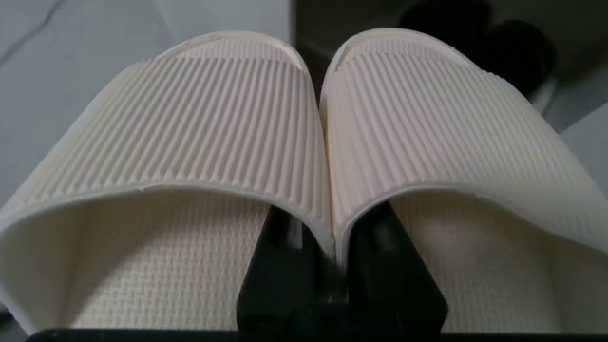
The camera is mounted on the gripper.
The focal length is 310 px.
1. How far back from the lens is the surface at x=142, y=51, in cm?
Its depth is about 98.4 centimetres.
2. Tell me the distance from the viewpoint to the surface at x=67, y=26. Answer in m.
The camera is 1.057 metres from the surface at x=67, y=26.
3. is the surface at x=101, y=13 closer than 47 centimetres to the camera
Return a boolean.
false
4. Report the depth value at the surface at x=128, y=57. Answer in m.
Approximately 0.978 metres.
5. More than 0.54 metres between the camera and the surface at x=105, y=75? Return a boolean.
true
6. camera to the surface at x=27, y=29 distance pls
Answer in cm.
Maybe 105.7 centimetres.
